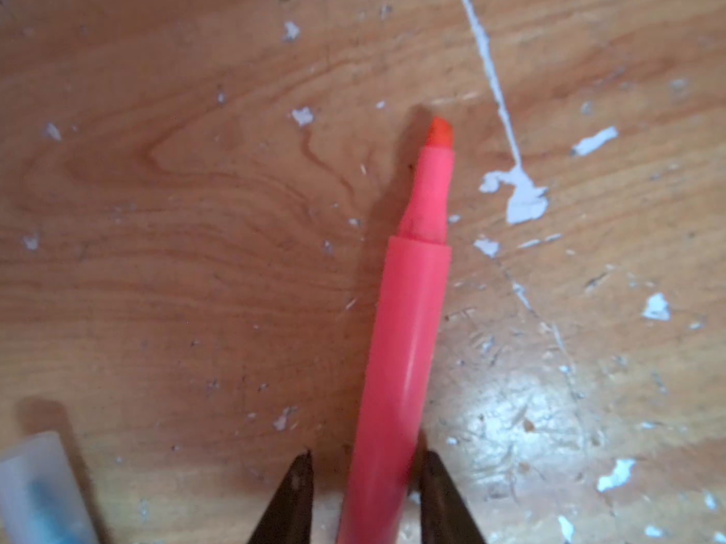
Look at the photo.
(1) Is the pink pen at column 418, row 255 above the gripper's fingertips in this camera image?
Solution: yes
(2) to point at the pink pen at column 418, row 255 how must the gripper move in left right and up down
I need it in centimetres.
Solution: right by 1.4 cm; up by 5.7 cm
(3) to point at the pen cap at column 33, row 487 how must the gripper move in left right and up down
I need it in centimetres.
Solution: left by 8.9 cm; down by 0.3 cm
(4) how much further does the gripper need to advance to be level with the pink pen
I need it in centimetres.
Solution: 1.0 cm
